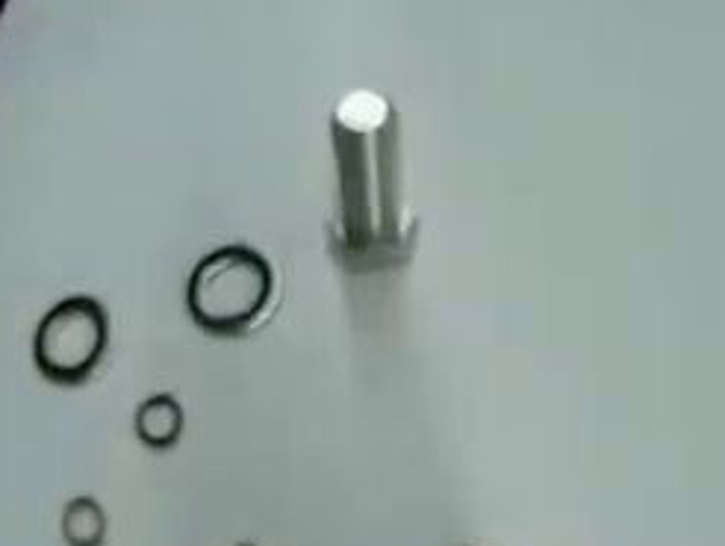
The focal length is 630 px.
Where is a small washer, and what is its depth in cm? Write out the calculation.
Position in the image: (234, 258)
Edges: (198, 326), (263, 261)
Size in pixels = sqrt((263 - 198)^2 + (326 - 261)^2) = 92 px
Actual size: about 3.3 cm
Depth = focal length * actual size / size in pixels = 630 * 3.3 / 92 = 22.6 cm
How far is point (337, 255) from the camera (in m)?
0.23
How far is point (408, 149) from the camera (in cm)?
24.8
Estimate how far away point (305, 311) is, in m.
0.21
